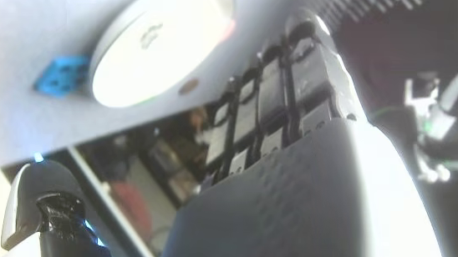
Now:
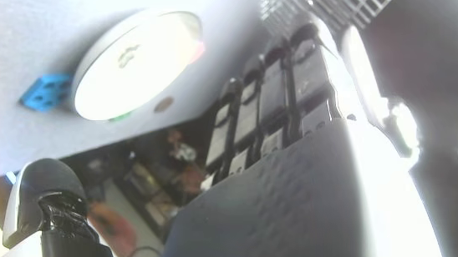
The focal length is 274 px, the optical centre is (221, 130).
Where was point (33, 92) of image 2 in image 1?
[47, 76]
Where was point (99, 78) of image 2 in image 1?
[119, 61]
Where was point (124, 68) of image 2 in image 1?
[146, 49]
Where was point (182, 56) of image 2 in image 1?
[211, 35]
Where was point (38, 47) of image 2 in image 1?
[48, 26]
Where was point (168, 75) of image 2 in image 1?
[194, 56]
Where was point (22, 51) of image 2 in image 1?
[31, 32]
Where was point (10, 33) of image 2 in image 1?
[14, 11]
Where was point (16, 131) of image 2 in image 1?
[33, 117]
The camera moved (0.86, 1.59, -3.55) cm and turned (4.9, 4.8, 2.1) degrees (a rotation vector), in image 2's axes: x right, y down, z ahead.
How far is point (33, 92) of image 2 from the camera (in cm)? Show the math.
In image 1: (47, 76)
Lens distortion: small
Without the rotation = (47, 76) rotated by (-4.9, -4.8, -2.1) degrees = (14, 105)
Shift in x = 14 - 33 = -19 px
Pixels from centre = 14 - 221 = -207 px
Depth = (focal length * move right - pixels from centre * move ahead) / shift = (274 * 0.86 - (-207) * (-3.55)) / (-19) = (235.64 - 734.85) / (-19) = -499.21 / (-19) = 26.3 cm
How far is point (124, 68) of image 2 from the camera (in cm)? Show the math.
In image 1: (146, 49)
Lens distortion: small
Without the rotation = (146, 49) rotated by (-4.9, -4.8, -2.1) degrees = (120, 75)
Shift in y = 75 - 68 = 7 px, too small to triangulate
Depth by eye ≈ 32.9 cm
